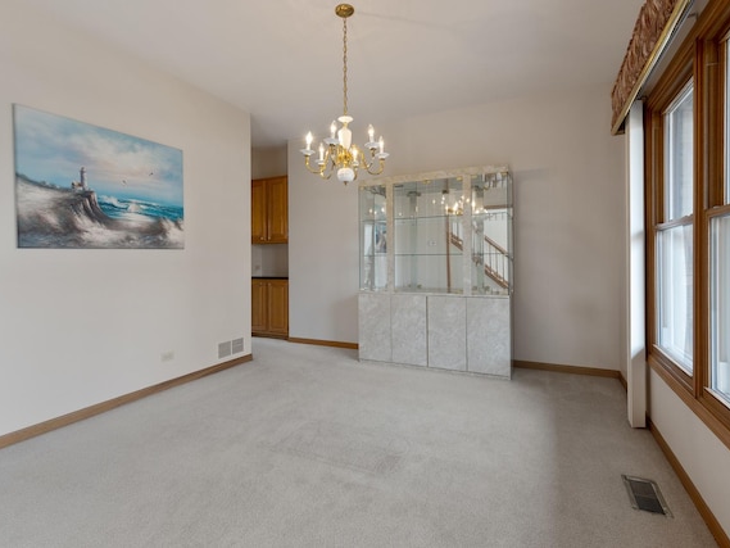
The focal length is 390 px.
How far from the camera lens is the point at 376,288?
4.97 meters

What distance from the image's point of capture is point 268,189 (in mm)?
6486

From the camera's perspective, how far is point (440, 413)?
3.24 m

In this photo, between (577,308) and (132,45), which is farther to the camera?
(577,308)

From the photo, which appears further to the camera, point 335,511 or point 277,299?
point 277,299

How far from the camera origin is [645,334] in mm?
3004

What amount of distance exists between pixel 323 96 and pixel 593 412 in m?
4.17

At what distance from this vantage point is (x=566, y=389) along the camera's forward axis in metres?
3.81

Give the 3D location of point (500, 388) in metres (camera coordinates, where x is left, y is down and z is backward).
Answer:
(-1.37, 1.15, -3.88)

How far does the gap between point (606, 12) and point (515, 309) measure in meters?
2.94

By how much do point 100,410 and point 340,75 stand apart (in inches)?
150

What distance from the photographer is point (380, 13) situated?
289 cm

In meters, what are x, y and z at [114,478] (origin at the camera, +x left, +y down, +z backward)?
(1.47, 1.20, -2.26)

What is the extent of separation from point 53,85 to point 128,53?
769 millimetres

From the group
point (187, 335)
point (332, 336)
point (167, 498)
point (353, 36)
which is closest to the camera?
point (167, 498)

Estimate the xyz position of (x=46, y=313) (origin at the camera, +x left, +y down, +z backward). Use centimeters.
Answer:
(243, 30, -294)

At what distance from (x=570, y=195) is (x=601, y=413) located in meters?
2.36

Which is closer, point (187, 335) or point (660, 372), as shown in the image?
point (660, 372)

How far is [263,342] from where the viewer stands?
20.1 feet

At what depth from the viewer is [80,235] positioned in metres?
3.15

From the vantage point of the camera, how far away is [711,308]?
196cm

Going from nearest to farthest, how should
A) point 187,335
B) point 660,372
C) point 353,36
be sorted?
point 660,372, point 353,36, point 187,335

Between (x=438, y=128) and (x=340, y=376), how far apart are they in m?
3.32
